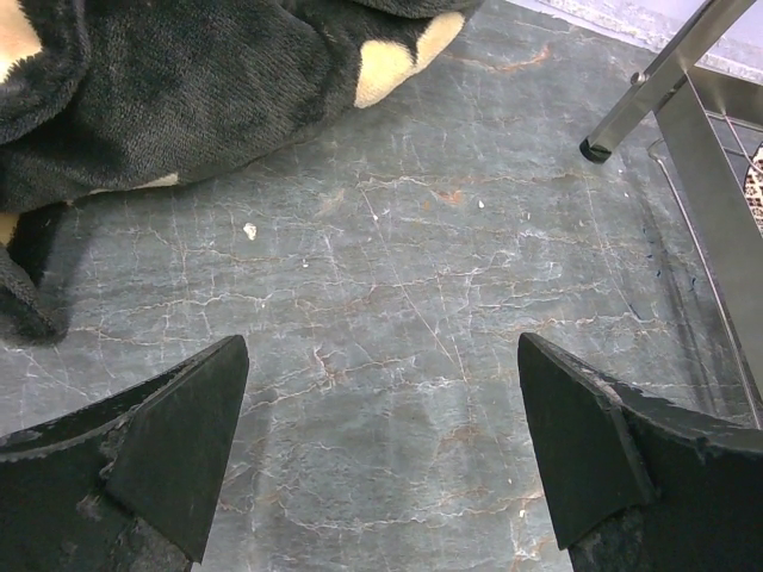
the dish rack @ column 689, row 98 lateral displacement:
19.4 cm right
the rack leg @ column 713, row 17 lateral displacement:
18.2 cm right
the dish rack @ column 689, row 98 observed depth:
29.0 cm
